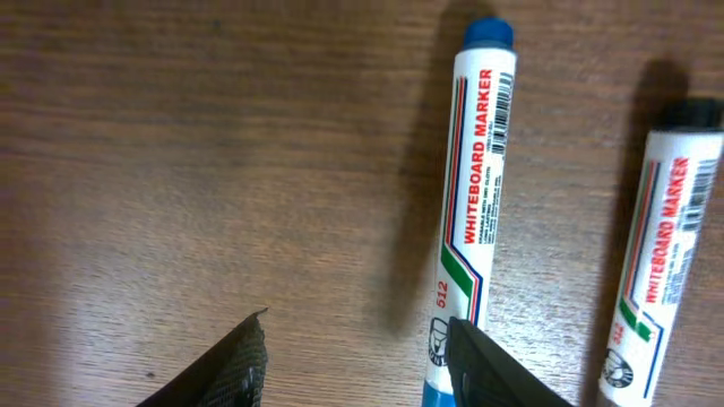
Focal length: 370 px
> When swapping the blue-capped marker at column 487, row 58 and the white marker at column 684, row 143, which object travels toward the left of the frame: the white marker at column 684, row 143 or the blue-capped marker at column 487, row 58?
The white marker
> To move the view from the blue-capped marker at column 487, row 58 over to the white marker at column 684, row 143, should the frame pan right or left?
Right
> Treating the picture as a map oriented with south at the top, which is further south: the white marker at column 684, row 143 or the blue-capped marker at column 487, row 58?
The blue-capped marker
